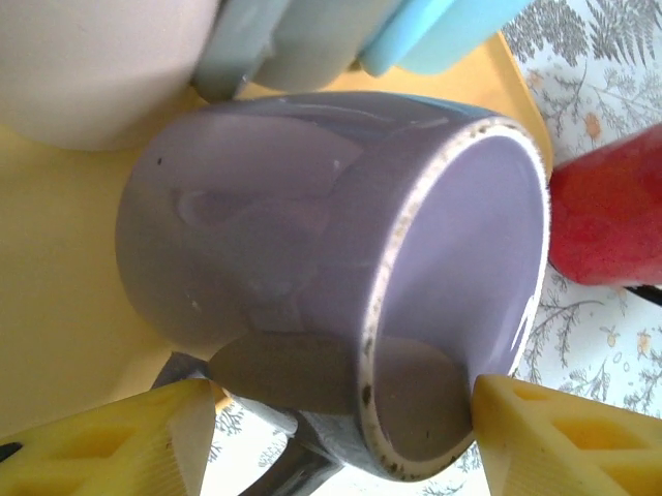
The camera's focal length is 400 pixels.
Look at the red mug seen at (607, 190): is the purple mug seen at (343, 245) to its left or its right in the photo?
left
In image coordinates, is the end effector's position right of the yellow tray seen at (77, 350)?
Yep.
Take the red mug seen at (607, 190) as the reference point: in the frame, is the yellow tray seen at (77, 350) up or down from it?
down
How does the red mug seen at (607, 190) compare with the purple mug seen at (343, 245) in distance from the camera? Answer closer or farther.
farther
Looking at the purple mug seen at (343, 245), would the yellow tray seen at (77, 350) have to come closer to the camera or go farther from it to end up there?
closer
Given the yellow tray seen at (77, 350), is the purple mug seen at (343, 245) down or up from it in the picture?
up
